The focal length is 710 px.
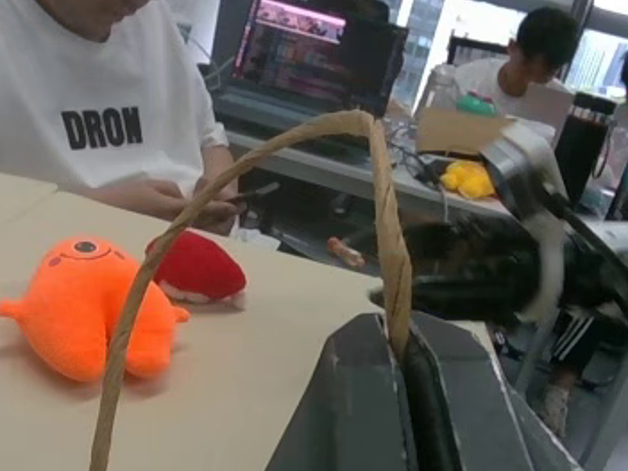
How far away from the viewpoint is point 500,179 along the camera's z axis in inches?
15.36

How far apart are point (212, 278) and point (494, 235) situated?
19.6cm

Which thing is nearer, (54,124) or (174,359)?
(174,359)

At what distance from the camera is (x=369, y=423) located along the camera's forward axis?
67 mm

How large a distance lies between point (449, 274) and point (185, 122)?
2.366 ft

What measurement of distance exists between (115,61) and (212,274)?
21.78 inches

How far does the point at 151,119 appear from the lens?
0.99 metres

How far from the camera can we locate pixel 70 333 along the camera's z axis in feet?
1.20

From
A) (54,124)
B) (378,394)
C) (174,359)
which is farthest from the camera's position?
(54,124)

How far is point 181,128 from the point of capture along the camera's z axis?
1.03 m

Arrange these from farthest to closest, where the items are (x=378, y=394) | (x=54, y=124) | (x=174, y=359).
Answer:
(x=54, y=124)
(x=174, y=359)
(x=378, y=394)

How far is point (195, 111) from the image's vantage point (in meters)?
1.06

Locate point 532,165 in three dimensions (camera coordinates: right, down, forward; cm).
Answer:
(11.8, -3.7, 38.2)

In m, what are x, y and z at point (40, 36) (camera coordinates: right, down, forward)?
(-0.327, -0.237, 0.855)

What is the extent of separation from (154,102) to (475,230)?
27.27 inches

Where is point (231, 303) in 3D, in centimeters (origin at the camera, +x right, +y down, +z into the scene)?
(-5.5, 4.6, 47.3)

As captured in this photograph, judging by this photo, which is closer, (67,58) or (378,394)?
(378,394)

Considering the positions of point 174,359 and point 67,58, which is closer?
point 174,359

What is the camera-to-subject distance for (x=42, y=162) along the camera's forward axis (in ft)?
2.84

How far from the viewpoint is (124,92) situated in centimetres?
95.4

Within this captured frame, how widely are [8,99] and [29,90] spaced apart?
3.5cm

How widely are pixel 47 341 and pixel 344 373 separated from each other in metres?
0.33

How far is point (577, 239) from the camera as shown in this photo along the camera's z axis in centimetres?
38.7
